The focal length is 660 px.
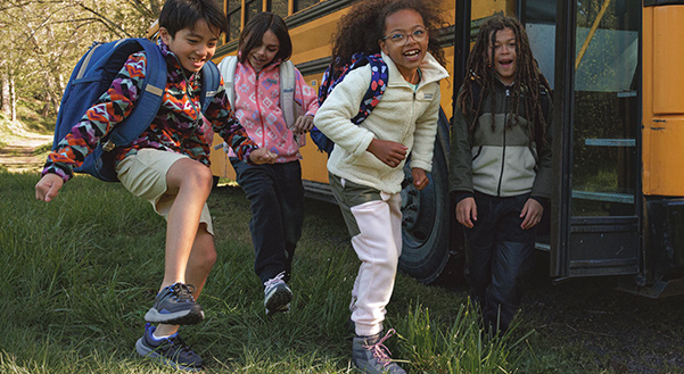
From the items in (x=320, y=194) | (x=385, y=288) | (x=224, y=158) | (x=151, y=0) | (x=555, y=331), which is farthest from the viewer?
(x=151, y=0)

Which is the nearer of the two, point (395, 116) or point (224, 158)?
point (395, 116)

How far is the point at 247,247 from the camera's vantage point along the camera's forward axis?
3.88 m

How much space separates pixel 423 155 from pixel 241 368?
1.00 meters

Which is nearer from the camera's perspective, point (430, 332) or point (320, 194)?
point (430, 332)

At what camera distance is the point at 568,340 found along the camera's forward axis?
9.12 ft

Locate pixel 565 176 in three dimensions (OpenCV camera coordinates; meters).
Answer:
(0.79, -0.04, 2.34)

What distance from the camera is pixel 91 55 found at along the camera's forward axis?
7.32ft

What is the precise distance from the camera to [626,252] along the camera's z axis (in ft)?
8.05

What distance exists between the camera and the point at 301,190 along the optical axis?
3027mm

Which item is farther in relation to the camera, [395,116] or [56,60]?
[56,60]

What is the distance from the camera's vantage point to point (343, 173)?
2385mm

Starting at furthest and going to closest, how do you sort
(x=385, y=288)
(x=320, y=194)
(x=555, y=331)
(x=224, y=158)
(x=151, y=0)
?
(x=151, y=0), (x=224, y=158), (x=320, y=194), (x=555, y=331), (x=385, y=288)

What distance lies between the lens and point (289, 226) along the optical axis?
2.97m

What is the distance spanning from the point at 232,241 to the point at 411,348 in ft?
6.93

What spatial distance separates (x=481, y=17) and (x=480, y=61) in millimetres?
567

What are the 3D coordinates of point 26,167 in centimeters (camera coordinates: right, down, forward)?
(-605, -37, 1258)

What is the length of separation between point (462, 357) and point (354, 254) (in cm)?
200

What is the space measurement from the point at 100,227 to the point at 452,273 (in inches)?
95.3

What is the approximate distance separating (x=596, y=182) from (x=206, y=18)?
1544mm

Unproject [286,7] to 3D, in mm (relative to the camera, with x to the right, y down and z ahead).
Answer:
(-430, -1386, 5076)

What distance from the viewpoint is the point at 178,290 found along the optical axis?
6.62ft

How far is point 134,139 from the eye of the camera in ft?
7.01
